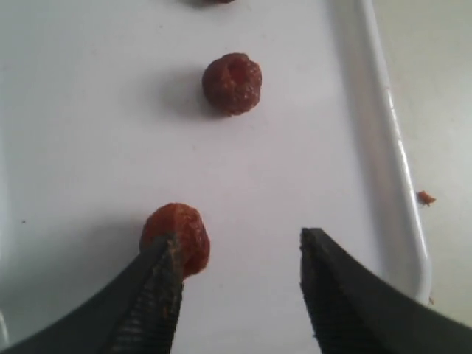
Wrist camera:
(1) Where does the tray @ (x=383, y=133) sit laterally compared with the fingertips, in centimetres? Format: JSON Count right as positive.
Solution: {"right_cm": 7.3}
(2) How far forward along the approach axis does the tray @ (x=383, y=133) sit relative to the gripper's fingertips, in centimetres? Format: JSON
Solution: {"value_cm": 7.5}
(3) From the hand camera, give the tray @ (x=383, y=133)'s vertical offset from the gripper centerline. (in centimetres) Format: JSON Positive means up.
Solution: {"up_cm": 2.0}
